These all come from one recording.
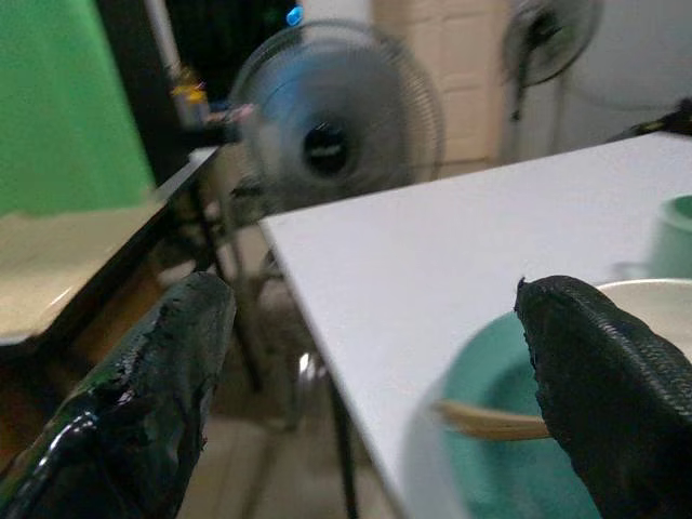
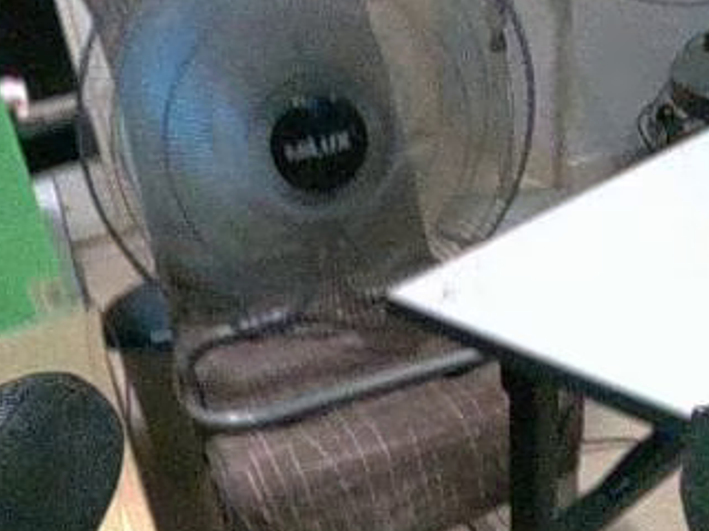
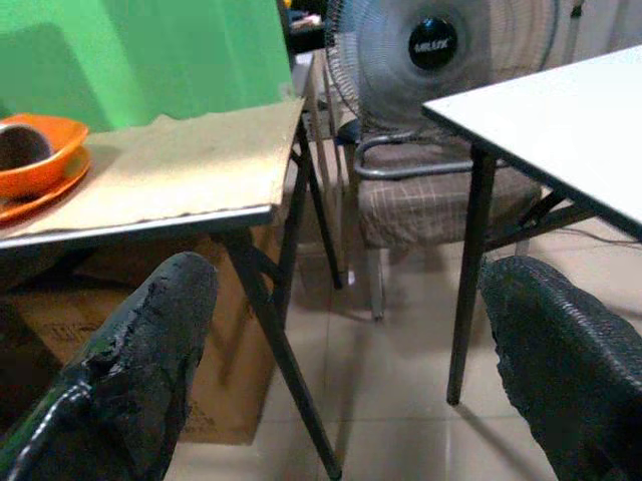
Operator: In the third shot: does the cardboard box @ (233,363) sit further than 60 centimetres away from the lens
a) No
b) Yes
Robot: b)
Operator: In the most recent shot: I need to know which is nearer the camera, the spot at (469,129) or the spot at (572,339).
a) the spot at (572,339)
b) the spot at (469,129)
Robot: a)
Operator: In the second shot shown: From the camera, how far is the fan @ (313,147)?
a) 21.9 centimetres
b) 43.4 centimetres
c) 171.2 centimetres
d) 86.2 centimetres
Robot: d)
